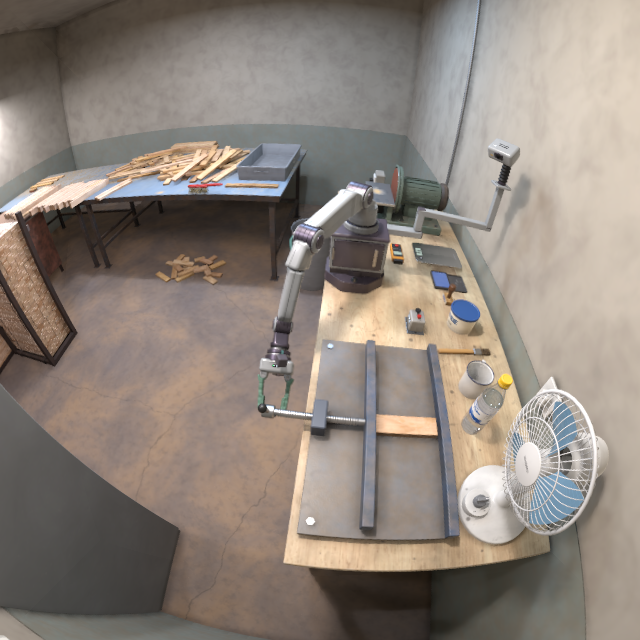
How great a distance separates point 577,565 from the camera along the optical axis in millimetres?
410

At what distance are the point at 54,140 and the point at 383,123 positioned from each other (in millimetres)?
4342

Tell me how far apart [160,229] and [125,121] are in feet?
5.491

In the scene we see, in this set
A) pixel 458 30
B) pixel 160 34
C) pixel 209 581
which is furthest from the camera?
pixel 160 34

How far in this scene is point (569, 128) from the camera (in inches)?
24.06

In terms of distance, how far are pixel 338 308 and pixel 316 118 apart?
2.936 meters

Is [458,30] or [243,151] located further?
[243,151]

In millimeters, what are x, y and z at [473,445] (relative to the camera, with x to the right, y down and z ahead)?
(405, 331, 750)

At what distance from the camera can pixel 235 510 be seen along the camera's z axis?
1.365 meters

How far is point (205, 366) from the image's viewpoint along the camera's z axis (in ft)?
6.552

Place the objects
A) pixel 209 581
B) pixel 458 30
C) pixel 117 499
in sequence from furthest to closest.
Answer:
pixel 458 30 > pixel 209 581 > pixel 117 499

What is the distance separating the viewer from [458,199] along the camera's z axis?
1569 millimetres

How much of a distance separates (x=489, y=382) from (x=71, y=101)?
5394 millimetres

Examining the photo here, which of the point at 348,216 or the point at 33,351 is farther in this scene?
the point at 33,351

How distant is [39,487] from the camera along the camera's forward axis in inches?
18.43

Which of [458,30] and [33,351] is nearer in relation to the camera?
[458,30]

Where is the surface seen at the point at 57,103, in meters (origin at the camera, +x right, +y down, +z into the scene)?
(-3.591, -2.961, 2.701)

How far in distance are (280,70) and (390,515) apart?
12.374 ft

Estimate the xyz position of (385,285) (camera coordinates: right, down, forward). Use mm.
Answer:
(250, -132, 1220)

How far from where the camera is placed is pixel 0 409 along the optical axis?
39.1 cm

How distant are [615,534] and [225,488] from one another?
1.583m

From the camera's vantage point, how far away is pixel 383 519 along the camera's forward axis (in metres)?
0.599

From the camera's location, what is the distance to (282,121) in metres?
3.142
